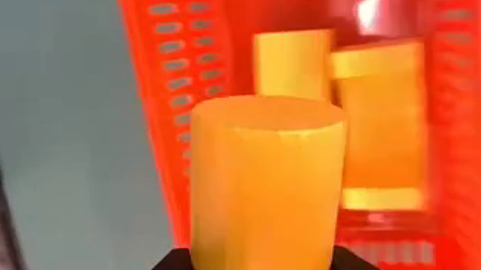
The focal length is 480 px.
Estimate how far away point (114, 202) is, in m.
0.267
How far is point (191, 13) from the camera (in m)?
0.193
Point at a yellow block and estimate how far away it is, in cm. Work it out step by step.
Pixel: (292, 51)
Endpoints: (254, 64), (328, 64)
Size in pixels = 328 - 254 = 74 px
Physical size ≈ 3.0 cm
Distance = focal length · physical size / size in pixels = 480 · 3.0 / 74 = 19.5 cm
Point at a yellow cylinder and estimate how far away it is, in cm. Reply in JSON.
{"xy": [270, 139], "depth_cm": 7.6}
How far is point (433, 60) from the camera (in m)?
0.171
